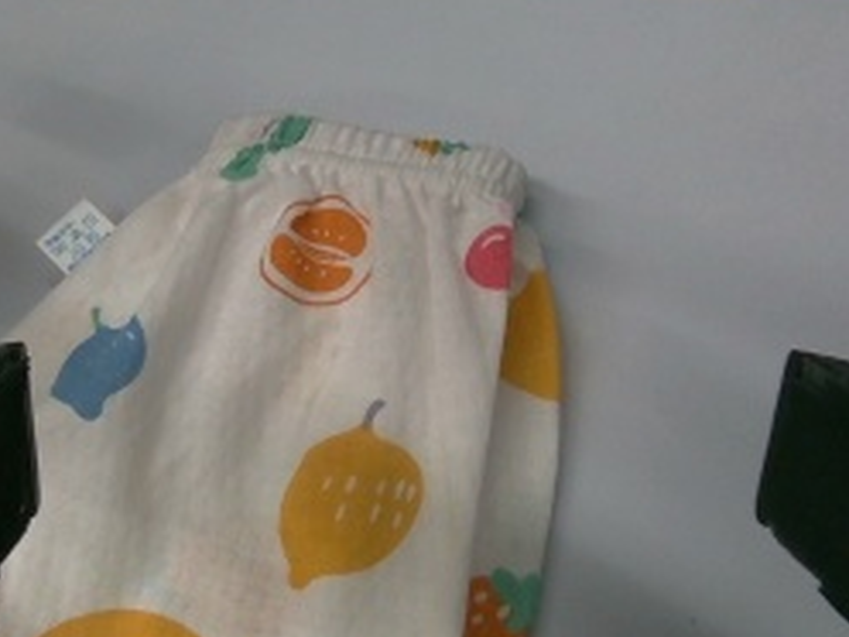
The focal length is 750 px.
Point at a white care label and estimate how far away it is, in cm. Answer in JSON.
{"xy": [66, 238], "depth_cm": 23.5}
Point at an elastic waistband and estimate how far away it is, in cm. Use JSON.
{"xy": [480, 166], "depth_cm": 17.3}
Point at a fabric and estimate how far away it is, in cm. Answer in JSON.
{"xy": [268, 570], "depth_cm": 15.6}
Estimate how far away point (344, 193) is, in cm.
17.6
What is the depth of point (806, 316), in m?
0.155
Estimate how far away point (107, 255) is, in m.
0.195
